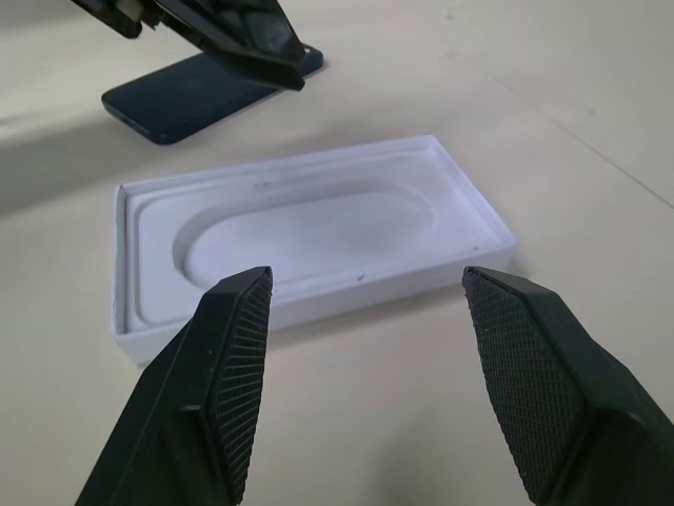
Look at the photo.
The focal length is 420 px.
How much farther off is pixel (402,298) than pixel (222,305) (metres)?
My estimate is 0.106 m.

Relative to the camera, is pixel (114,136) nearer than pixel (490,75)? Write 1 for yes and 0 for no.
1

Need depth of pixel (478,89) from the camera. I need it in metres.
Roughly 0.308 m from the viewpoint.

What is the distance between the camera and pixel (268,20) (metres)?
It's about 0.142 m away.

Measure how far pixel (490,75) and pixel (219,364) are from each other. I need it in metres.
About 0.332 m, straight-line.

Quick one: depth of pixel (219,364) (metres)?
About 0.064 m from the camera.

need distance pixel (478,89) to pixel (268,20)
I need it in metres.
I'd say 0.215 m.

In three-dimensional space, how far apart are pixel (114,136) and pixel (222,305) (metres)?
Roughly 0.250 m in a straight line.

